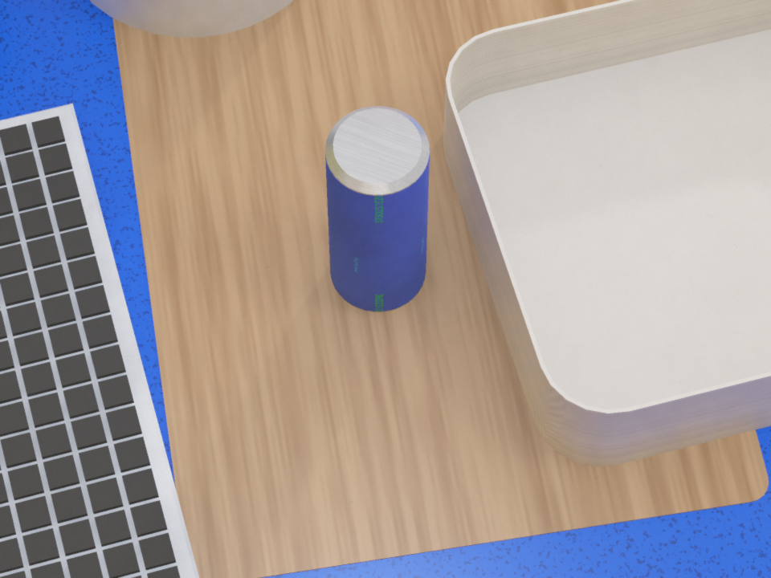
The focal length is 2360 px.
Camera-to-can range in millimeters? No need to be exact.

1196

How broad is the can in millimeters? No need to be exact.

52

